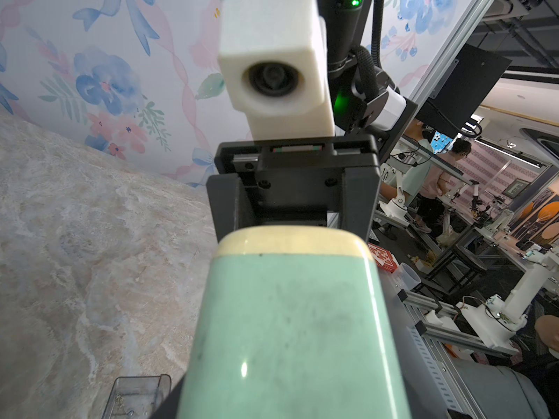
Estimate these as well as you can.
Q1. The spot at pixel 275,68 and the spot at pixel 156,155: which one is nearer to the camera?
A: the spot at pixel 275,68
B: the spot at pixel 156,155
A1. A

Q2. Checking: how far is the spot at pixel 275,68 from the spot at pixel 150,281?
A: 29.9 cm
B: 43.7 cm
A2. B

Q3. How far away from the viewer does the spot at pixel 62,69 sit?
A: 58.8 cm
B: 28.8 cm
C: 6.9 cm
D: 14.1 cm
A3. A

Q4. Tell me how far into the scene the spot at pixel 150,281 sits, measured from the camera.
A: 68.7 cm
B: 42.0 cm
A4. B

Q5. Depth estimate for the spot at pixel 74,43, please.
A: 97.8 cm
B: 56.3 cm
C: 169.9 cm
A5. B

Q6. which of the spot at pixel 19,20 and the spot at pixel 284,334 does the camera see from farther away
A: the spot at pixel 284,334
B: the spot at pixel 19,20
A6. B

